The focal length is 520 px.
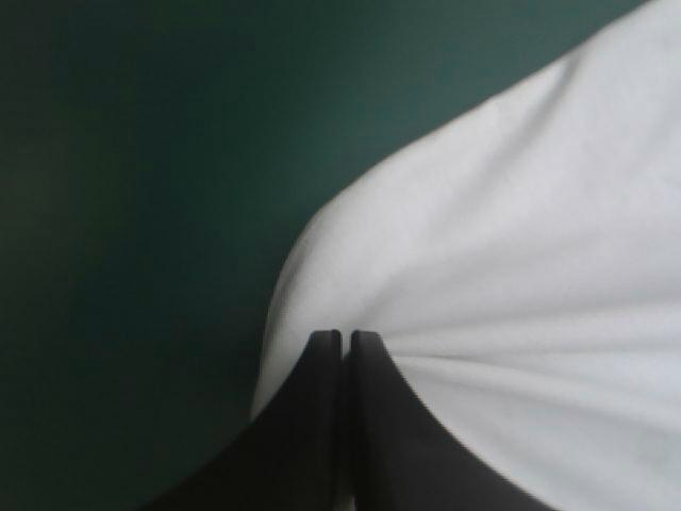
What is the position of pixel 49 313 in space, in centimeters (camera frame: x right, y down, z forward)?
(-9.3, 2.7, 17.0)

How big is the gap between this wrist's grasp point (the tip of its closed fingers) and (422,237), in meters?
0.06

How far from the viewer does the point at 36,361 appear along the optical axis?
0.557 ft

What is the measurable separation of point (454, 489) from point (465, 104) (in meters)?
0.14

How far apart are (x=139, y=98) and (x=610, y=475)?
194 millimetres

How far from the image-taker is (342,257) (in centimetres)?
16.0

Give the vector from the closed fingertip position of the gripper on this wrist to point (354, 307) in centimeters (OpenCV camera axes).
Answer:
(0.3, -0.9, 3.8)

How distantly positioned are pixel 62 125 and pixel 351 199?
98mm

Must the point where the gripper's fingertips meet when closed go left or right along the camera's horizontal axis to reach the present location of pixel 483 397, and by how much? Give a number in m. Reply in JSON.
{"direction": "right", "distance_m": 0.044}

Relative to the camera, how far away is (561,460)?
0.17 meters

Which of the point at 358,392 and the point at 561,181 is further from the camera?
the point at 561,181

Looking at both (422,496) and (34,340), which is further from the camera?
(34,340)

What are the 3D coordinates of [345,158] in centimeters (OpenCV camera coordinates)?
(0.2, -2.4, 17.3)

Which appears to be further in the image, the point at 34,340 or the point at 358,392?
the point at 34,340

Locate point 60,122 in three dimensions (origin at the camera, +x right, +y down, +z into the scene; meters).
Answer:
(-0.091, -0.035, 0.173)

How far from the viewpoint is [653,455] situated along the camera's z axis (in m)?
0.17

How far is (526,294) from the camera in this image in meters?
0.17

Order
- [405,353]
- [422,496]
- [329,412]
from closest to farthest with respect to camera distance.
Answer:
[422,496]
[329,412]
[405,353]

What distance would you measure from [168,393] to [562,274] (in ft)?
0.43

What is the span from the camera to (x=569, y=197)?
173 mm

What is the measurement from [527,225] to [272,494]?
133mm

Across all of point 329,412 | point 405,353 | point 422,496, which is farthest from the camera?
point 405,353

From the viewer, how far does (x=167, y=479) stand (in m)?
0.17

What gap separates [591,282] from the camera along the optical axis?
0.17 m

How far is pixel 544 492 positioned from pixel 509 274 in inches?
2.75

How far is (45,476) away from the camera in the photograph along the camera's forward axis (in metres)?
0.17

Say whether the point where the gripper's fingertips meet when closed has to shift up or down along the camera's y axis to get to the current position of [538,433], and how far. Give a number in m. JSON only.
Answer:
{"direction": "down", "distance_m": 0.033}
